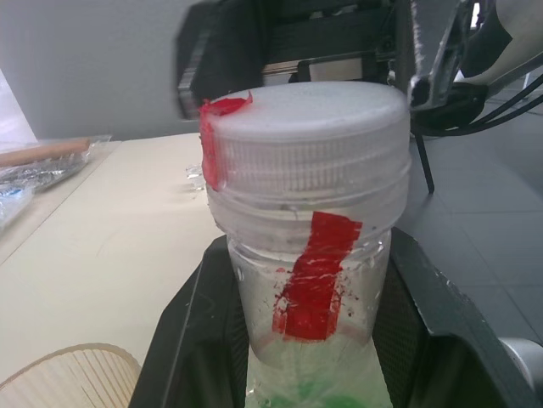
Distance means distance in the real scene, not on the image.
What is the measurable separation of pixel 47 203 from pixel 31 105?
15.92 inches

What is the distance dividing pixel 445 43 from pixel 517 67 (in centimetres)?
25.2

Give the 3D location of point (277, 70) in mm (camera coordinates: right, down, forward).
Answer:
(2, -46, 115)

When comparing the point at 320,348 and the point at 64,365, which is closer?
the point at 320,348

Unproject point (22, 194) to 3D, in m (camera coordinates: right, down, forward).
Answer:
(-0.304, -0.013, 0.405)

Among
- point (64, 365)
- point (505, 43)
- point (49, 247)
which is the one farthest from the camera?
point (49, 247)

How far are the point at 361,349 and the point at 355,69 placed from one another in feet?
0.276

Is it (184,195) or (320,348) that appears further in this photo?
(184,195)

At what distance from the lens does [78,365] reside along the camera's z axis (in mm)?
139

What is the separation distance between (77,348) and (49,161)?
1.495 feet

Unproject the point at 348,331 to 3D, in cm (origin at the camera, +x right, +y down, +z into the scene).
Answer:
(1.5, 2.5, 6.5)

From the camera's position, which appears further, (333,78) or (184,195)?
(184,195)

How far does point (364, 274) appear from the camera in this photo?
61 mm

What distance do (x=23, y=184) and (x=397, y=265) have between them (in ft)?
1.625

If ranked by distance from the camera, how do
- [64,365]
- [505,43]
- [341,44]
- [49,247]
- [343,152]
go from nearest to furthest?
[343,152] < [341,44] < [64,365] < [505,43] < [49,247]

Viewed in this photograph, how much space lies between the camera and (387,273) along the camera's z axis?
6.6 cm

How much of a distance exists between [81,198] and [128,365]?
0.380 meters

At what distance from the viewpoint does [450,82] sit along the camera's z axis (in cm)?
6.6

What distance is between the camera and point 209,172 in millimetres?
58

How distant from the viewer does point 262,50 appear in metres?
0.111

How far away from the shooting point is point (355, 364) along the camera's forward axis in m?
0.072

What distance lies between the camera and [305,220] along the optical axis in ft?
0.176

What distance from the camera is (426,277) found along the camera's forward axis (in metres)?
0.061
